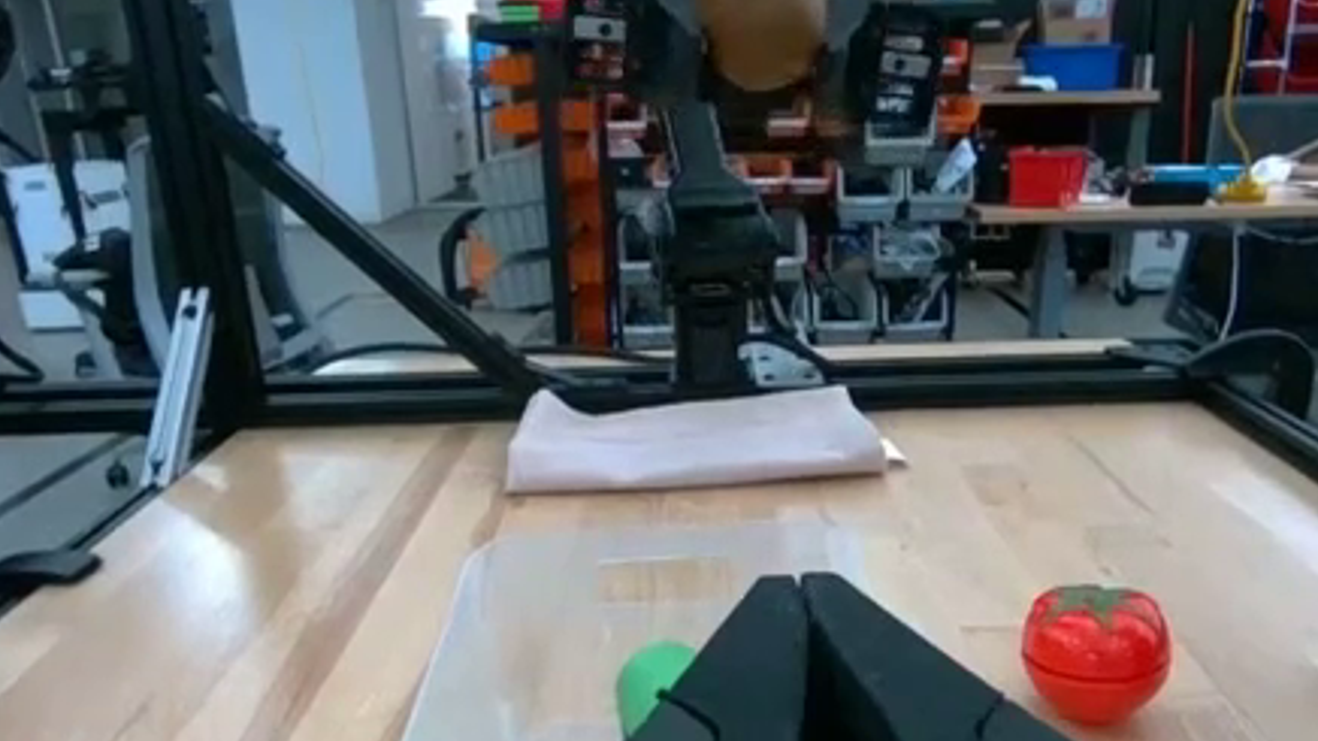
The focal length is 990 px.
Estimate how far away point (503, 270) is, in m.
2.539
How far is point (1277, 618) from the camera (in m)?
0.438
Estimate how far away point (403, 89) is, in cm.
468.6
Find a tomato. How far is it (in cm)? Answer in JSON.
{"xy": [1098, 648], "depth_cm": 35.9}
